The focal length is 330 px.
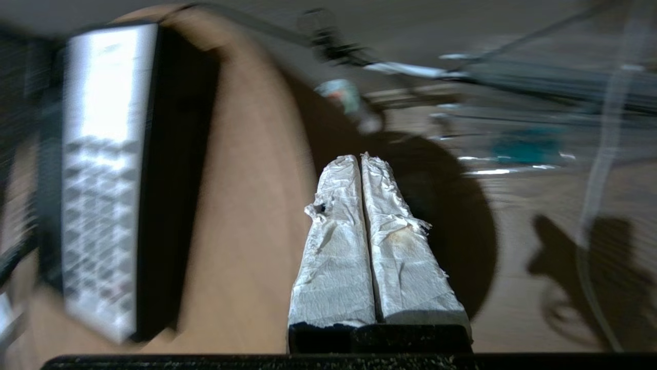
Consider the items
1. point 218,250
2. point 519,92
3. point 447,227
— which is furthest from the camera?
point 447,227

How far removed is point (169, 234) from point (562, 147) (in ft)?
2.01

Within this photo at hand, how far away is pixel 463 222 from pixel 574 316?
0.848ft

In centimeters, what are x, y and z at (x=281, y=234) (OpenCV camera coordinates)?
(-3.0, 2.9, 20.2)

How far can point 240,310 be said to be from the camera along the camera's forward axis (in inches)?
8.36

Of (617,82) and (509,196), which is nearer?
(617,82)

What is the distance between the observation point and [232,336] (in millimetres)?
213

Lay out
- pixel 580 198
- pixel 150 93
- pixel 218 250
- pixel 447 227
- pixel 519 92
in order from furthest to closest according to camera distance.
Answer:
pixel 447 227
pixel 580 198
pixel 519 92
pixel 218 250
pixel 150 93

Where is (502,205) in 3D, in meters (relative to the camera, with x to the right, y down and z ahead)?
(0.353, 0.038, 0.667)

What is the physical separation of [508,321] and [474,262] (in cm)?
13.3

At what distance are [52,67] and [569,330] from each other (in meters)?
0.84

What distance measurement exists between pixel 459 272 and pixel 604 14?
50.7cm

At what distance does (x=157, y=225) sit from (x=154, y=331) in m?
0.07

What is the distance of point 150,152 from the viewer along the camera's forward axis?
0.20 m

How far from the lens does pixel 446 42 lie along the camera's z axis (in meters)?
0.49

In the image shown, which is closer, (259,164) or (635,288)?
(259,164)

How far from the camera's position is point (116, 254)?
0.711ft

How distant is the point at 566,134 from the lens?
1.736 ft

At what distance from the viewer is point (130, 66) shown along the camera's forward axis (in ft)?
0.66

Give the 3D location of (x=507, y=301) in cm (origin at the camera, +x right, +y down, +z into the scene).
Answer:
(36.6, 23.3, 66.7)

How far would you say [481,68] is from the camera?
496 mm

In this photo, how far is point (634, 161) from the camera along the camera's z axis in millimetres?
556

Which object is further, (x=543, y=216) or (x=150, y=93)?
(x=543, y=216)
